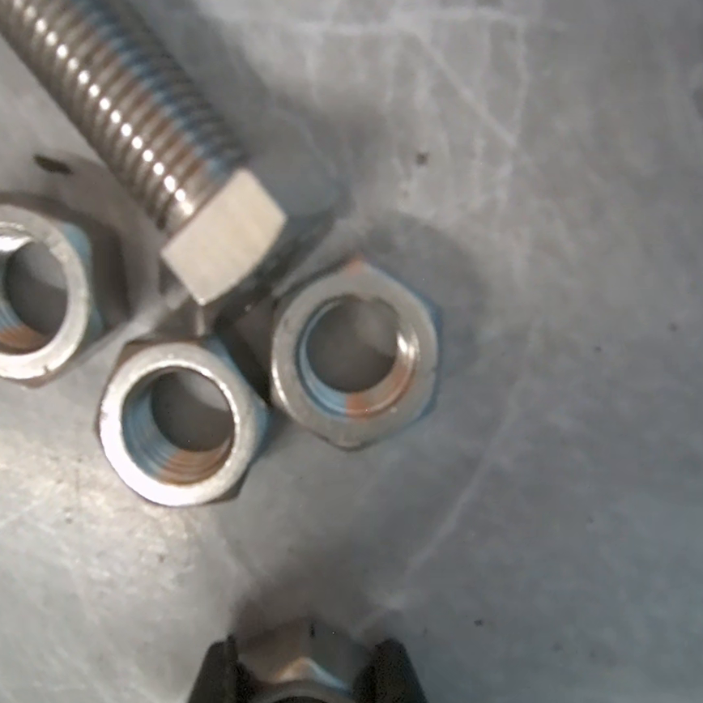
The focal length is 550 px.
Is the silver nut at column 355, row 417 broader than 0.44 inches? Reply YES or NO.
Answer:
YES.
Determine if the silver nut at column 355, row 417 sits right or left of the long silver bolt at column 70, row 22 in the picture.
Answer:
Right.
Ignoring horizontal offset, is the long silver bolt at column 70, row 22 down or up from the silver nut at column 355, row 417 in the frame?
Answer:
Up.
